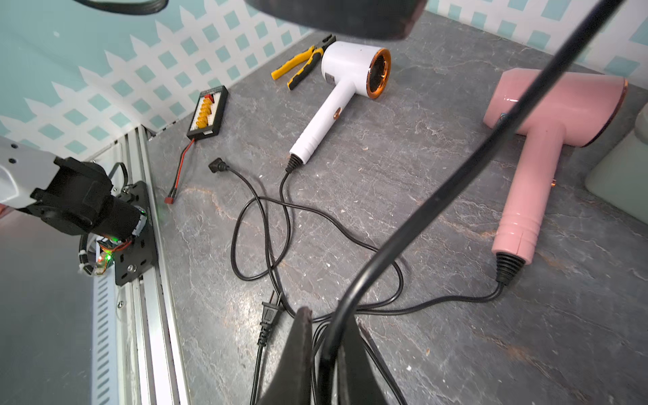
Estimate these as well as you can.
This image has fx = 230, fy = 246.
What is the depth gap between the gripper fingertips and the pink dryer located at (561, 105), along the approach direction only (inches)? A rough figure will do. -> 9 inches.
I'm aiming for the pink dryer located at (561, 105): left or right from here? -> Right.
